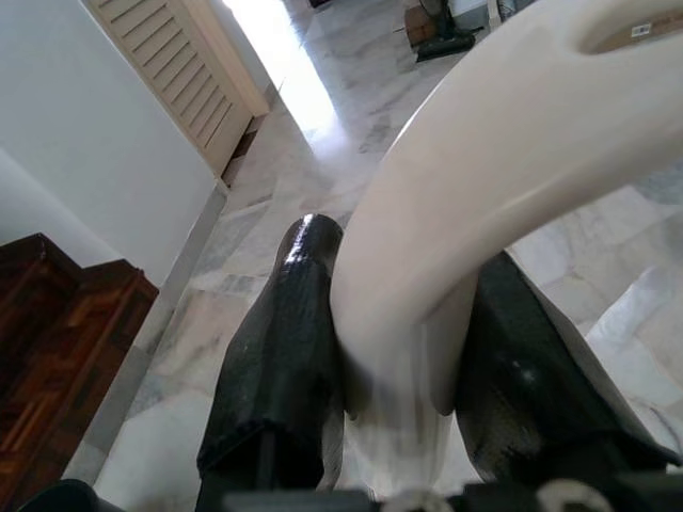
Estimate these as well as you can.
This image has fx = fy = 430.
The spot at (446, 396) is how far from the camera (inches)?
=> The spot at (446, 396) sits about 2.8 in away.
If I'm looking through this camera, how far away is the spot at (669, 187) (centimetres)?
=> I'd say 91.8 cm.
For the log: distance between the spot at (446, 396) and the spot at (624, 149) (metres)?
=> About 0.047 m, straight-line.
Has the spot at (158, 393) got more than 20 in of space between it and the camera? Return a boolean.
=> True
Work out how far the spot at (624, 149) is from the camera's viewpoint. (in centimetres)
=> I'd say 6.4 cm.
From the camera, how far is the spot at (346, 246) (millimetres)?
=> Approximately 63 mm.
